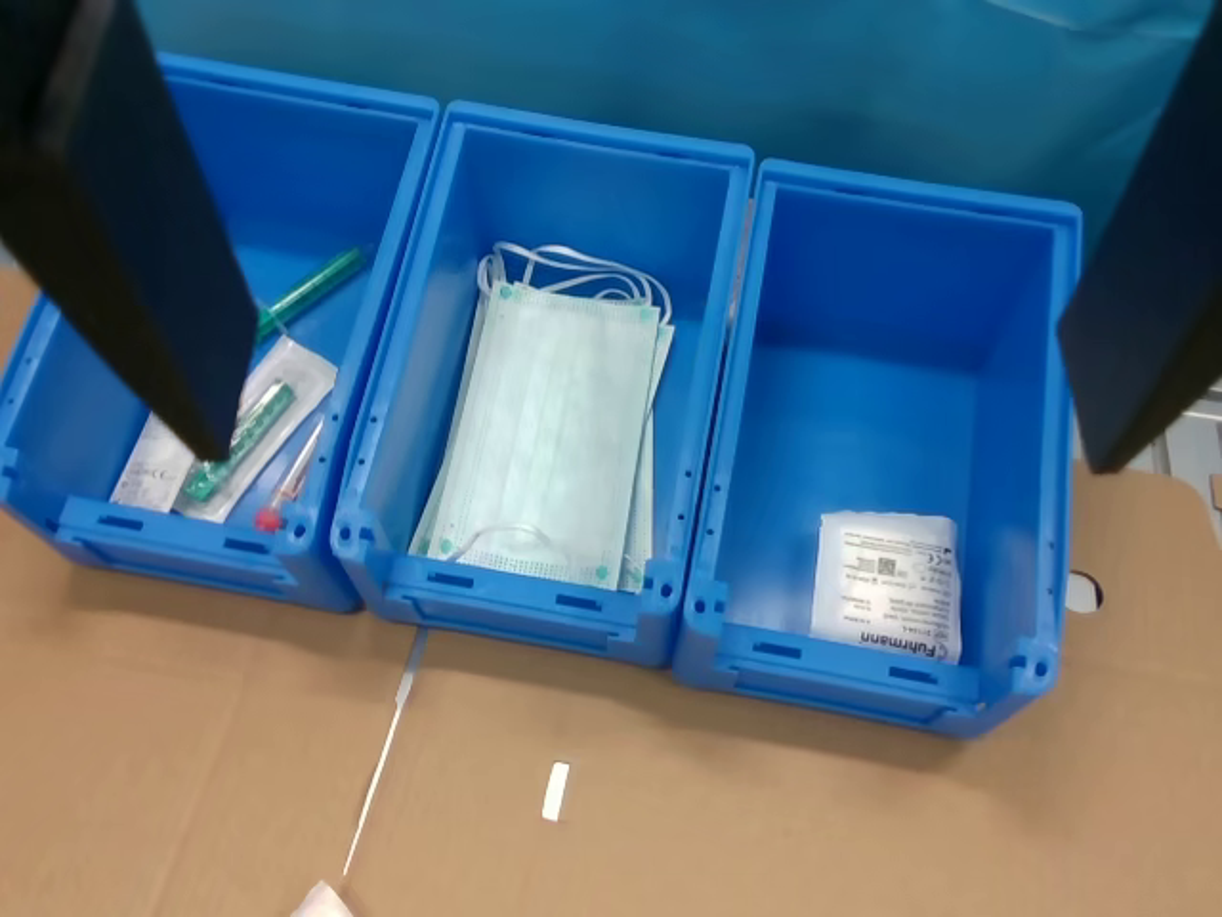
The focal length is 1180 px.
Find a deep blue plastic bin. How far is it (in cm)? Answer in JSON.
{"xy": [892, 383], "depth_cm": 65.3}
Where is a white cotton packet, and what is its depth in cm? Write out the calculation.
Pixel: (888, 568)
Edge pixels: (815, 576), (959, 591)
Size in pixels = √((959 − 815)² + (591 − 576)²) = 145 px
Actual size ≈ 6.9 cm
Depth = focal length × actual size / size in pixels = 1180 × 6.9 / 145 = 56.2 cm
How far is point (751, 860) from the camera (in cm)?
53.0
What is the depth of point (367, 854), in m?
0.525
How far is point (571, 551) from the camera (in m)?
0.587
